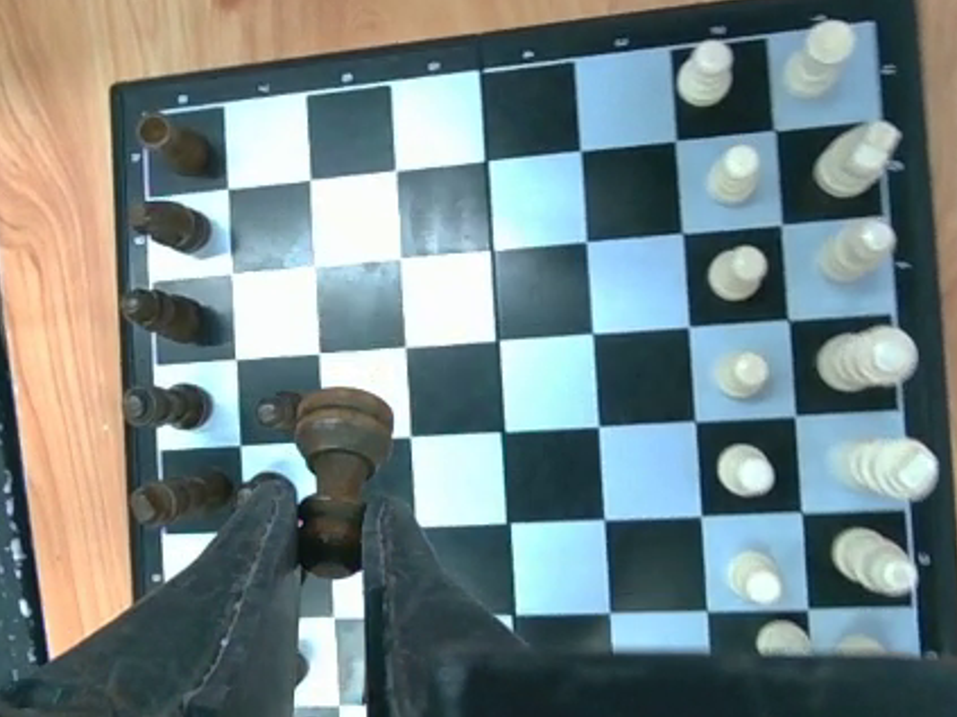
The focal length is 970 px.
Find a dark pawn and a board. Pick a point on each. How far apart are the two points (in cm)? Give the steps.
Dark pawn: pixel (164, 313), depth ~ 33.6 cm
Board: pixel (462, 211), depth ~ 34.1 cm
Gap in the image plane ~ 11.0 cm
Depth gap = 34.1 - 33.6 = 0.5 cm
Straight-line distance = sqrt(gap in the image plane**2 + depth gap**2) = sqrt(11.0**2 + 0.5**2) = 11.0 cm
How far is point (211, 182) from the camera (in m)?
0.361
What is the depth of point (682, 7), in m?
0.328
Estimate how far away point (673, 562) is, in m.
0.324
